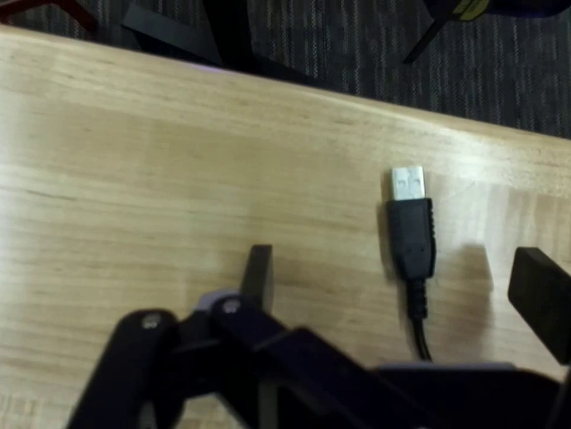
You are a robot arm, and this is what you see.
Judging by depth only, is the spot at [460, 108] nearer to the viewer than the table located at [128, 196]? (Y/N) N
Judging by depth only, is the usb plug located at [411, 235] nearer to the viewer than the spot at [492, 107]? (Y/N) Y
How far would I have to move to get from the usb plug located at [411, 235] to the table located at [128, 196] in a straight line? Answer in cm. I get 10.5 cm.
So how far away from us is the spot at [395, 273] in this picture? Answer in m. Looks like 0.165 m.
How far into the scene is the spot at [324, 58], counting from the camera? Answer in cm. Depth: 120.6 cm.
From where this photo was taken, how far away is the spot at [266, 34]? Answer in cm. That's 120.3 cm.
